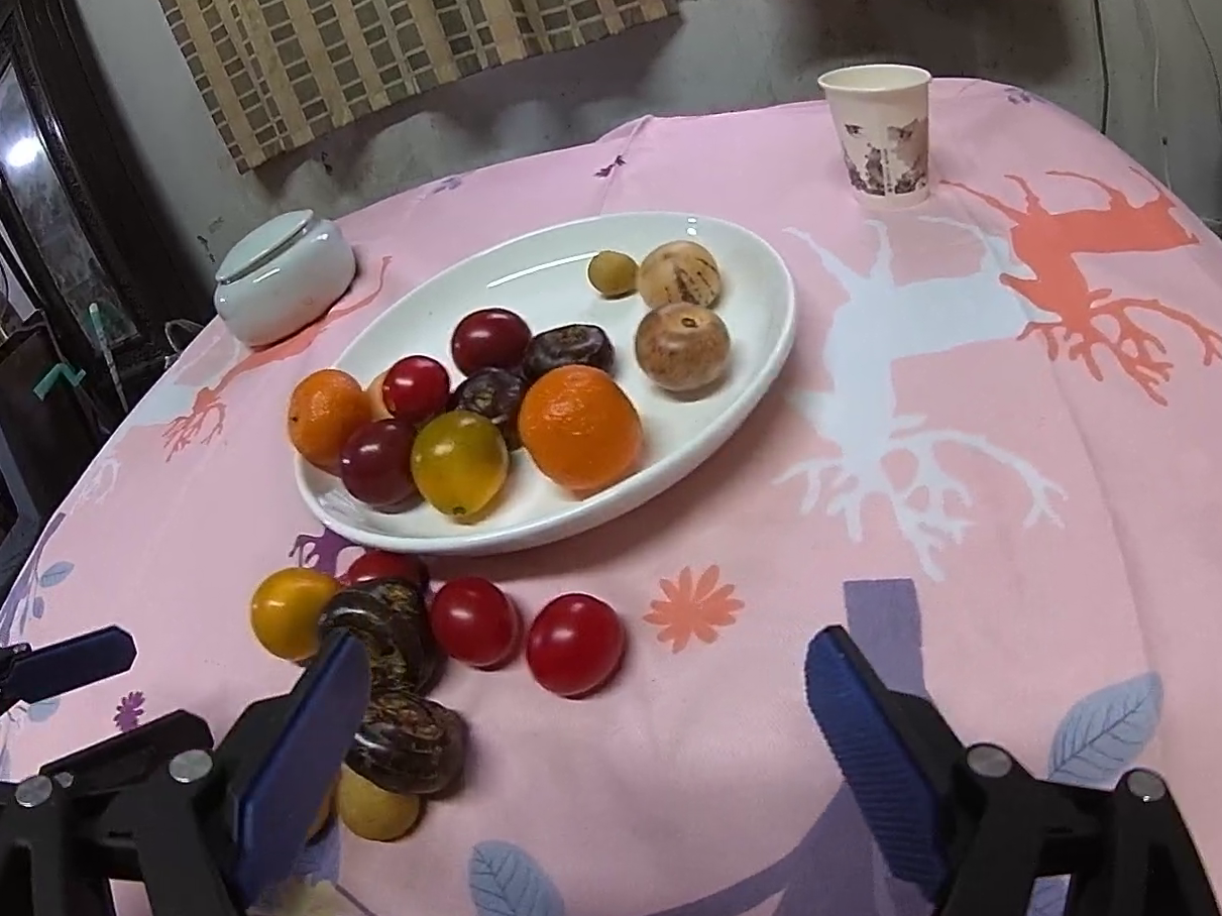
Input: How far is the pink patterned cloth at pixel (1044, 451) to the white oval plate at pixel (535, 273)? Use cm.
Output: 30.0 centimetres
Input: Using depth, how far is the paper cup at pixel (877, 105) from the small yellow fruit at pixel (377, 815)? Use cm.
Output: 41.1 centimetres
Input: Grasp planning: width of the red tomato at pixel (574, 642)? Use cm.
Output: 3.3 centimetres
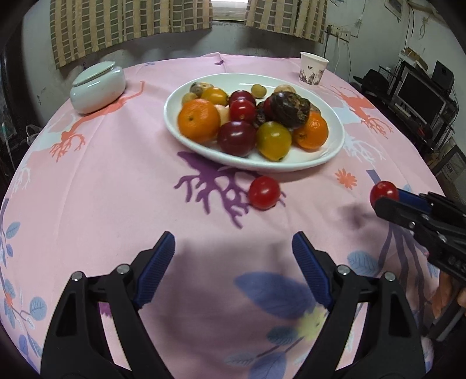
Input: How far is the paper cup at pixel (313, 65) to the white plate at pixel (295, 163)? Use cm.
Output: 33.4 centimetres
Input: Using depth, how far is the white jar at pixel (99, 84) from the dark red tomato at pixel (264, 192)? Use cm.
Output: 36.1 centimetres
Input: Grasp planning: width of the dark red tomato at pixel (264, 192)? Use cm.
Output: 2.8 centimetres
